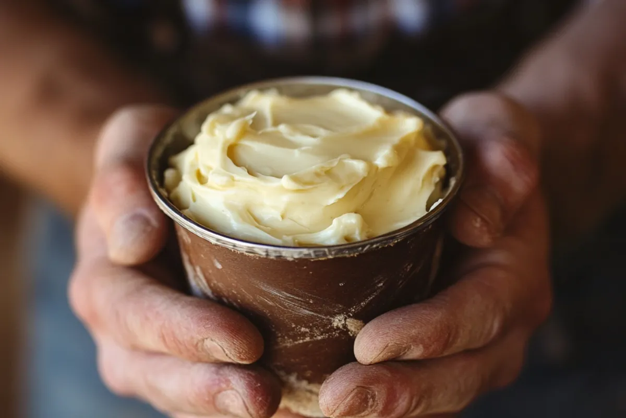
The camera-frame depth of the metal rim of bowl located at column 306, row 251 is 255 millimeters.
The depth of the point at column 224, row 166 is 290 millimeters.
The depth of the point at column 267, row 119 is 317 millimeters.
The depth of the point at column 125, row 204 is 310 millimeters.
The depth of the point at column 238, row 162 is 295 millimeters.
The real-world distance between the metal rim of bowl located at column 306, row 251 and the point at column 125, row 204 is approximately 83 millimeters.
